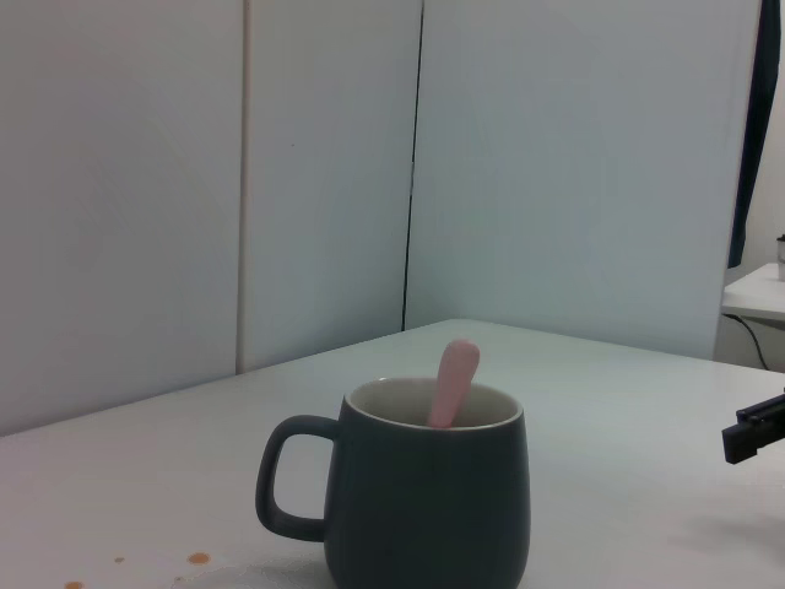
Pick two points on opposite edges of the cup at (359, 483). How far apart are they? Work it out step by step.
Physical span ≈ 12.0 cm
Endpoints: (258, 483), (528, 483)
Span in pixels = 528 - 258 = 270 px
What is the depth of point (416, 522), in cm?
29.9
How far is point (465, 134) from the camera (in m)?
0.910
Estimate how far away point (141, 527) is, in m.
0.391
